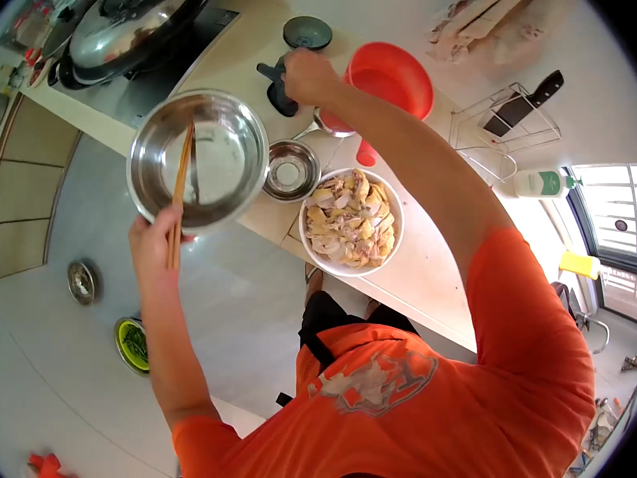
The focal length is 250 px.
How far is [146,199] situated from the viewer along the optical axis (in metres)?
0.291

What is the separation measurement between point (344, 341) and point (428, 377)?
9.84 inches

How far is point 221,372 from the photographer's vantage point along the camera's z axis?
57.13 inches

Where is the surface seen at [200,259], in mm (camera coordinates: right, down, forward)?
(-671, 117, 1285)

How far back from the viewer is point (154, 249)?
258mm

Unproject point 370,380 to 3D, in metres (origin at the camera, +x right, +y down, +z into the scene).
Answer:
(0.077, 0.197, 0.297)

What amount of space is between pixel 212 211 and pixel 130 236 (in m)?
0.146

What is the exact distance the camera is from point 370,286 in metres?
0.568

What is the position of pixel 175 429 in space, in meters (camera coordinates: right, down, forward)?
(-0.198, 0.277, 0.226)

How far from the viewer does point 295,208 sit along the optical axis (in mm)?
524

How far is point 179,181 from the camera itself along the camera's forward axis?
307 mm

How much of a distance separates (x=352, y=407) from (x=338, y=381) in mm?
81

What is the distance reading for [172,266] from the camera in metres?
0.281

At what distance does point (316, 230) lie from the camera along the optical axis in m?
0.488

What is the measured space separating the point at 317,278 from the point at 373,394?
3.419 feet

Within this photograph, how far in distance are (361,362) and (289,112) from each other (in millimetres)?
514

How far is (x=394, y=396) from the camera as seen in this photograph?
0.751 feet
